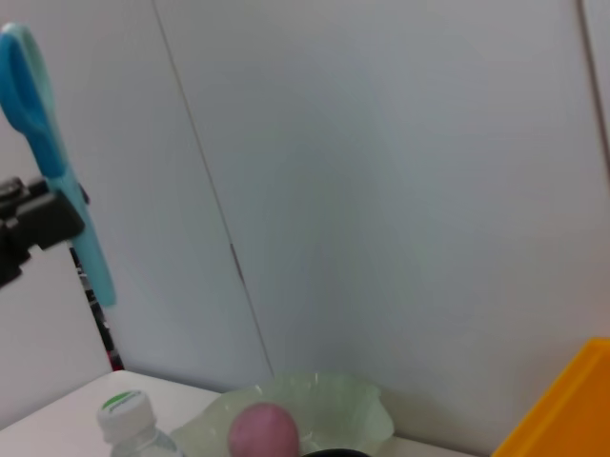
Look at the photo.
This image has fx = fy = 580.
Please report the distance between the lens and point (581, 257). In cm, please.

It's 38.9cm away.

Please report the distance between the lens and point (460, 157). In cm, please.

It's 42.3cm away.

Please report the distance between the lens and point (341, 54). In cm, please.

It's 46.1cm away.

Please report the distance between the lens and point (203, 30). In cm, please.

It's 55.7cm away.

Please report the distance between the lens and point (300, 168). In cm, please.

It's 53.4cm away.

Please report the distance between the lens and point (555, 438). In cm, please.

It's 33.9cm away.

